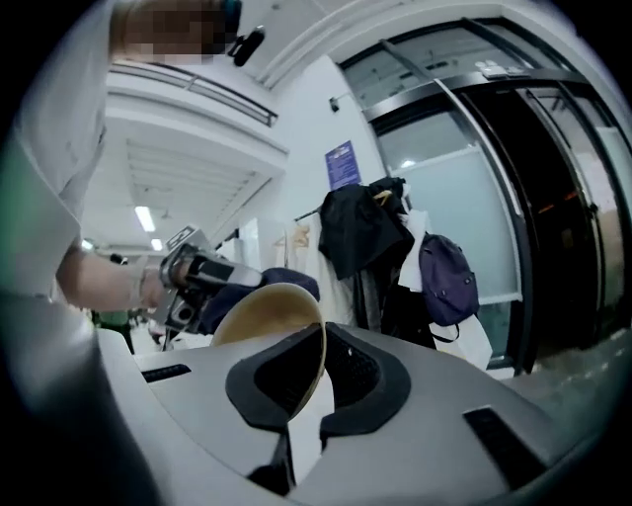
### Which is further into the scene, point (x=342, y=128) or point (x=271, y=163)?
point (x=271, y=163)

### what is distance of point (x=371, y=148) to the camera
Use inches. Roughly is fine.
40

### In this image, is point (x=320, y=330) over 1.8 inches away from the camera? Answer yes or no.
Yes.

